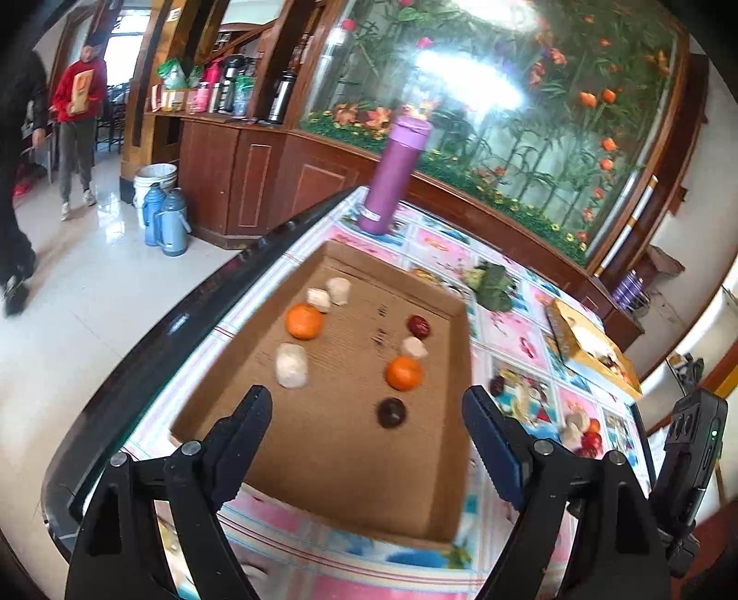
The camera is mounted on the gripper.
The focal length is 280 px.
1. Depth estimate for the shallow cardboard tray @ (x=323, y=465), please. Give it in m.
0.191 m
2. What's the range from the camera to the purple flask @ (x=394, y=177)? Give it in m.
0.440 m
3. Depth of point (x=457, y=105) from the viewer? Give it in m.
1.024 m
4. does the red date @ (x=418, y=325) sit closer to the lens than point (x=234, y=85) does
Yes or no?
yes
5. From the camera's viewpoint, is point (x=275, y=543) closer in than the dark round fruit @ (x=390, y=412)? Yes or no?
yes
